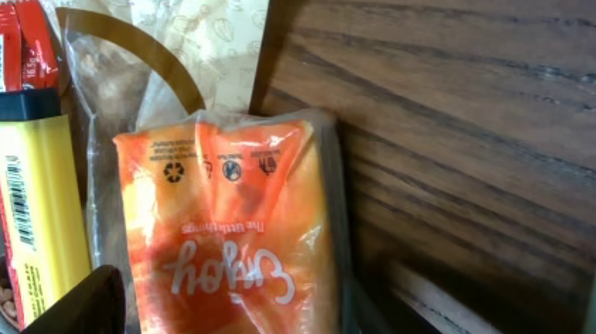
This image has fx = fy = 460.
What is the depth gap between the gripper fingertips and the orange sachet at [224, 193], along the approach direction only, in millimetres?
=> Roughly 13 millimetres.
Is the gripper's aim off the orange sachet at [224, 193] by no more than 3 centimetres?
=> Yes.
